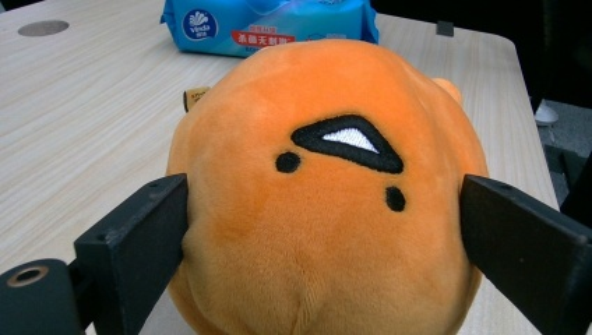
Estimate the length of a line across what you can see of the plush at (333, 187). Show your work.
True span: about 7.7 cm
Edges: (189, 187), (460, 187)
Apparent span = 460 - 189 = 271 px
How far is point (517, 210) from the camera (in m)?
0.069
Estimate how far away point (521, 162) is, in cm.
22.0
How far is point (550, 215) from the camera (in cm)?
6.5
